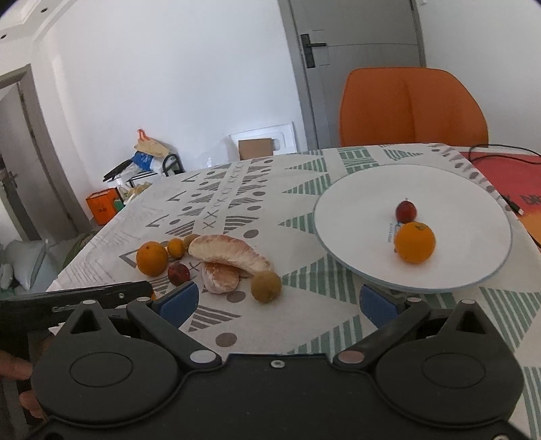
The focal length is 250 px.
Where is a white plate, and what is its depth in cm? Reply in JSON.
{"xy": [354, 214], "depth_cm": 26.8}
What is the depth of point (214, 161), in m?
1.61
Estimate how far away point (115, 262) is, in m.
0.31
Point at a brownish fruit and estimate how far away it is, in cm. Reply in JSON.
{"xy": [265, 283], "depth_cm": 20.8}
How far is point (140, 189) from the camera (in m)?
1.79
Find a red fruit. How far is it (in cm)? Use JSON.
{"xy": [406, 211], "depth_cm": 24.4}
